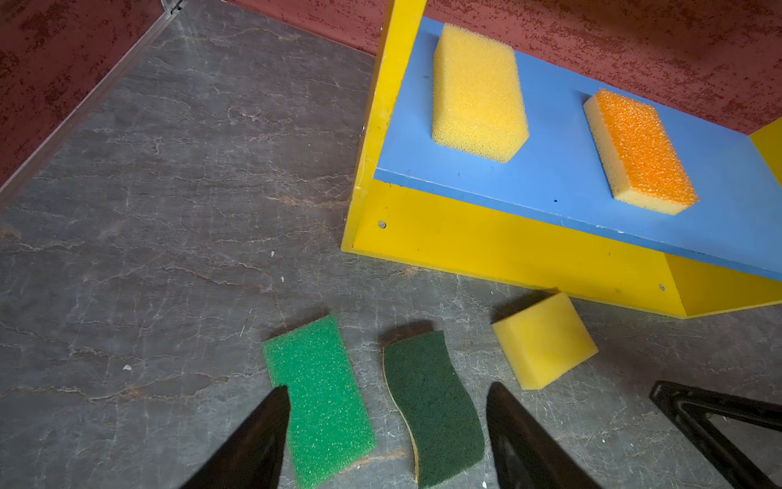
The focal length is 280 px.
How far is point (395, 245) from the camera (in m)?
0.324
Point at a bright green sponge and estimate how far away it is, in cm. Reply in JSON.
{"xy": [330, 426], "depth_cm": 23.1}
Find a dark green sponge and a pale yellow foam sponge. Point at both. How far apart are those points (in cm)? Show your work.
Dark green sponge: pixel (430, 396), depth ≈ 25.5 cm
Pale yellow foam sponge: pixel (479, 117), depth ≈ 20.5 cm
Gap across the image ≈ 22.2 cm
Depth gap = 25.5 − 20.5 = 5.0 cm
Distance = √(gap across the image² + depth gap²) = √(22.2² + 5.0²) = 22.8 cm
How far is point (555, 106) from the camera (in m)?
0.284
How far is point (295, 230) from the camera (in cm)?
31.3
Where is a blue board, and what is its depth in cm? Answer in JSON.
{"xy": [550, 186], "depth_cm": 23.3}
